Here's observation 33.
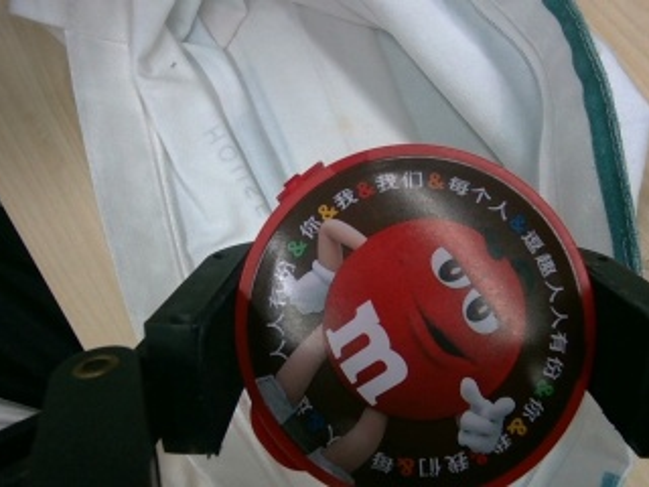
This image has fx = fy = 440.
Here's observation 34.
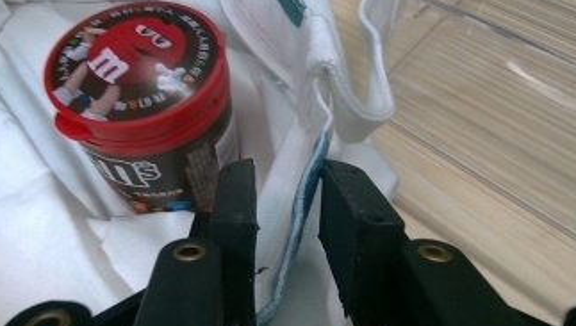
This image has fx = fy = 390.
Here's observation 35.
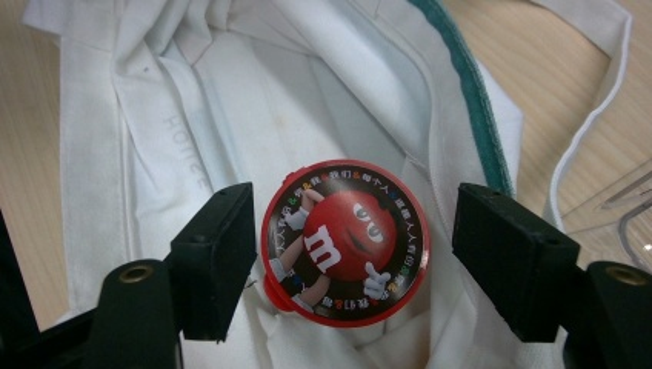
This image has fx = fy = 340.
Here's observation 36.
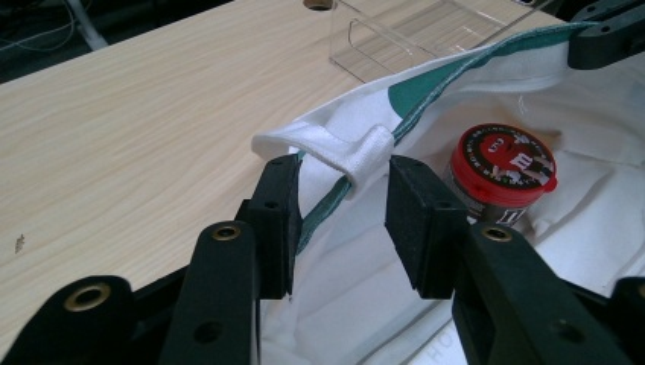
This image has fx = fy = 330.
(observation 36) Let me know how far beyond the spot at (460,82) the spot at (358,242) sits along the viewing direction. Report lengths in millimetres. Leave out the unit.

111

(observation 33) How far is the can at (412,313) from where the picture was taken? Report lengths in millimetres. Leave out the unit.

65

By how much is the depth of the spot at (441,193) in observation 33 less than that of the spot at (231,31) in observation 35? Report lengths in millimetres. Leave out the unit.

179

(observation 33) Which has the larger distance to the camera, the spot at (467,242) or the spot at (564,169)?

spot at (564,169)

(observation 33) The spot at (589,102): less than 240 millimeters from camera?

Yes

